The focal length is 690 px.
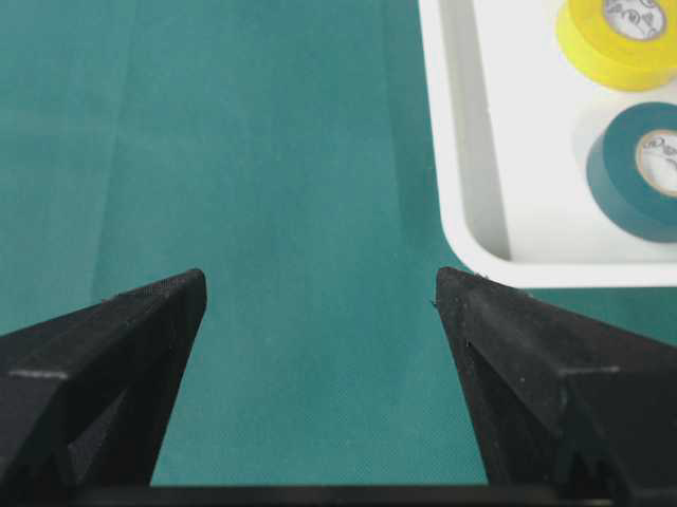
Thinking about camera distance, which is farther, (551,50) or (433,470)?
(551,50)

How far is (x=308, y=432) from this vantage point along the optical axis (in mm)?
292

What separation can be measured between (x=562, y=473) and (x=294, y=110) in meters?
0.28

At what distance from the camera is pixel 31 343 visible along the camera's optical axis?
101 millimetres

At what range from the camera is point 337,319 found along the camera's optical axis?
31.2cm

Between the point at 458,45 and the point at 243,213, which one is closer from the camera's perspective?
the point at 243,213

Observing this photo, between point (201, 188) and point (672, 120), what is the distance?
0.23 meters

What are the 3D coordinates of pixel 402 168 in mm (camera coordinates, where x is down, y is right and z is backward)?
(-48, 34, -344)

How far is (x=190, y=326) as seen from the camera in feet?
0.48

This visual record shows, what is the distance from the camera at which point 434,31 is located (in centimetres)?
33.6

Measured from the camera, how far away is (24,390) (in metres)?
0.08

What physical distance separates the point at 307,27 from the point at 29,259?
0.19 meters

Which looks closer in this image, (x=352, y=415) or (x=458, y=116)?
(x=352, y=415)

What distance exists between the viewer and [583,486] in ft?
0.30

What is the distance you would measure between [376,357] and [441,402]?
1.36 inches

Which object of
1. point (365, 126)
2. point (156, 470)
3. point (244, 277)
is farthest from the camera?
point (365, 126)

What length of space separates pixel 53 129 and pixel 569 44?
273 millimetres

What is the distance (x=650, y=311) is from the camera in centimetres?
32.3

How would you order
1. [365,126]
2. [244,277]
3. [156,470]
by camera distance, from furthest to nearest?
[365,126], [244,277], [156,470]

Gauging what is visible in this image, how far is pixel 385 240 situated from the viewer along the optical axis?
1.078 feet

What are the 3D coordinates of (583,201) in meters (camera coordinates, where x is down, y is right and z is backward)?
(-0.032, 0.124, -0.342)

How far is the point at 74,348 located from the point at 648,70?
1.126 feet

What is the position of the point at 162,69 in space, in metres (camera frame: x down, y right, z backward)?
(-0.102, -0.090, -0.358)
